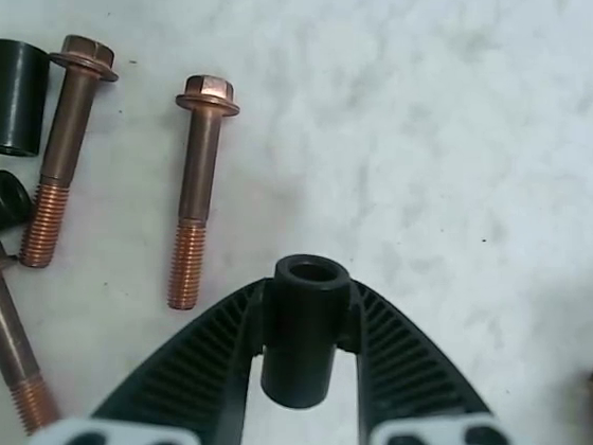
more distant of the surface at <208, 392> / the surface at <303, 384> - the surface at <303, 384>
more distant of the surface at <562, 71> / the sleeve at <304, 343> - the surface at <562, 71>
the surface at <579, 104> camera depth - 16 cm
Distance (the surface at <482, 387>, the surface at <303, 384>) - 7 cm
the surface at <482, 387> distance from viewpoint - 15 cm
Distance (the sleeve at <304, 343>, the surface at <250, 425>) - 5 cm
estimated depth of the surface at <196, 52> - 16 cm
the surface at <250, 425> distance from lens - 16 cm
